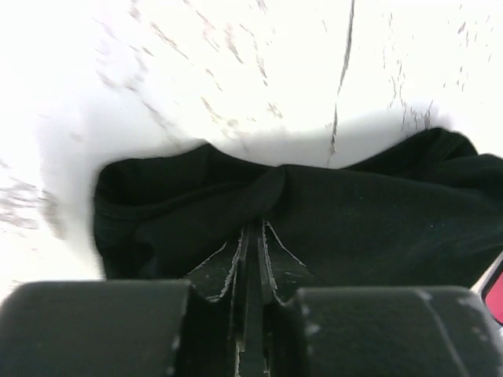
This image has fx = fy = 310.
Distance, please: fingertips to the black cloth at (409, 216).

about 3.5 inches

